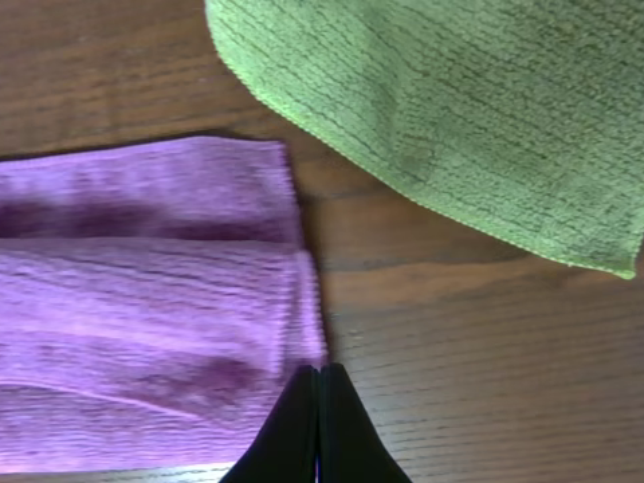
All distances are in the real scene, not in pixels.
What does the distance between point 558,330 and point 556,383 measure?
0.020 m

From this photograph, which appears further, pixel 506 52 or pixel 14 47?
pixel 14 47

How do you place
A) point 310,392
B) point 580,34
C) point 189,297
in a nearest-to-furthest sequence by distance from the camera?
1. point 310,392
2. point 580,34
3. point 189,297

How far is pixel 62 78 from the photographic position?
0.177m

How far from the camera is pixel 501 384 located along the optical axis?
0.169m

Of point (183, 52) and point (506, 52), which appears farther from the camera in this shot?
point (183, 52)

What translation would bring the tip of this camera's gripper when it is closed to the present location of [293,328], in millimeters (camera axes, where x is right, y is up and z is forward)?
(-10, 1, 75)

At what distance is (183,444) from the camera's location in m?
0.174

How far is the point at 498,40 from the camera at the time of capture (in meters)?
0.136

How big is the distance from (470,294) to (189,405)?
11.8 cm

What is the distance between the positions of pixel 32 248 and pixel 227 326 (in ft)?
0.269

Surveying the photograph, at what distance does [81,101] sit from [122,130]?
22 millimetres

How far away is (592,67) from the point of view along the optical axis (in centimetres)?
13.2

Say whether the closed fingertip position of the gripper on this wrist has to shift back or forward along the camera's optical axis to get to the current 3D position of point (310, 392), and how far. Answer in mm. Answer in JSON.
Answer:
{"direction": "back", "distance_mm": 17}

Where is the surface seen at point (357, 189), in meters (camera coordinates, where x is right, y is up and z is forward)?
(0.014, 0.020, 0.170)

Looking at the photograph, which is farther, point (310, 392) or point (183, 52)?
point (183, 52)

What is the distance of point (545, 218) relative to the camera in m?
0.159

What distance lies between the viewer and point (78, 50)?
0.176 meters

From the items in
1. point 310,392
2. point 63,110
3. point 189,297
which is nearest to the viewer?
point 310,392

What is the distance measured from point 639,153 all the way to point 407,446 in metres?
0.134

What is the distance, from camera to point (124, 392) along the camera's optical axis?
0.568ft

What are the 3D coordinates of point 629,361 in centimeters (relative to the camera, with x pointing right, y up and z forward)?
(11.6, -4.5, 16.5)

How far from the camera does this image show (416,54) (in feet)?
0.486

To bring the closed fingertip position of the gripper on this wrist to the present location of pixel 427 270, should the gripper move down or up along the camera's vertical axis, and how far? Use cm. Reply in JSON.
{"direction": "up", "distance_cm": 2.3}

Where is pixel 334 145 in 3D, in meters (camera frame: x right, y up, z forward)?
(0.005, 0.036, 0.163)

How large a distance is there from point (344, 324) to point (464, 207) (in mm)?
64

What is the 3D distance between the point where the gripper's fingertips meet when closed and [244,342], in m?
0.077
